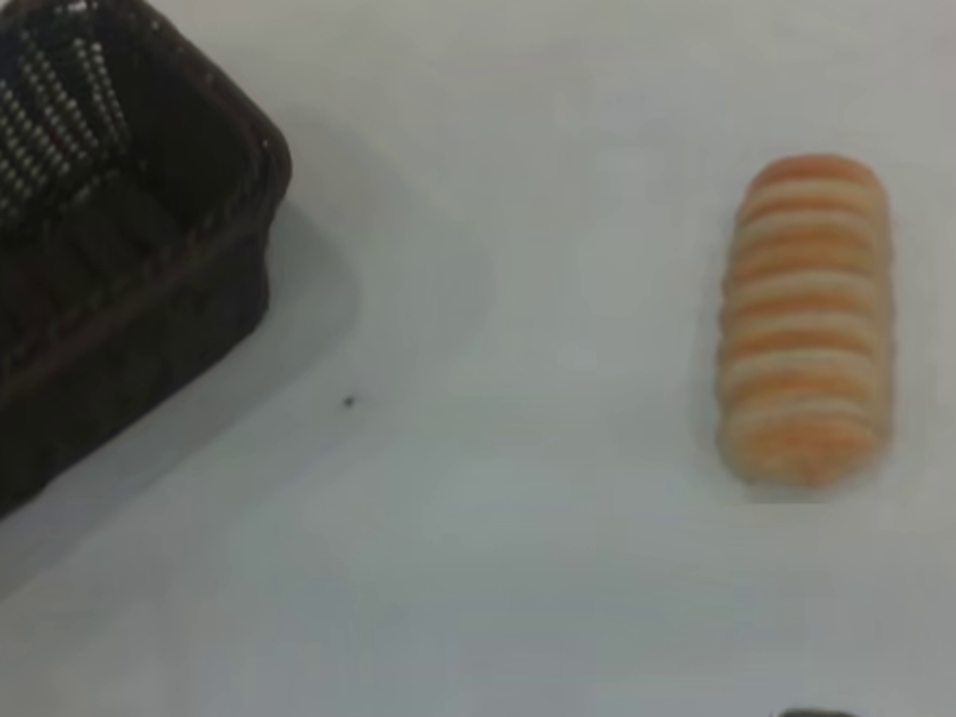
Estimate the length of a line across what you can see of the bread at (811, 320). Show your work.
Physical size: about 6.2 cm
Opposite edges: (722, 320), (892, 320)
Size in pixels = 892 - 722 = 170 px
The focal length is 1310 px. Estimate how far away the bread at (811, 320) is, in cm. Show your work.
Distance from the camera = focal length * physical size / size in pixels = 1310 * 6.2 / 170 = 47.8 cm
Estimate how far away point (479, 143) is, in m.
0.619
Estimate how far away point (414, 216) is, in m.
0.604
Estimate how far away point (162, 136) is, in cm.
56.7
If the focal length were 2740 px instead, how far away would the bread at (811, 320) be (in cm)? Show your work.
Distance from the camera = focal length * physical size / size in pixels = 2740 * 6.2 / 170 = 99.9 cm
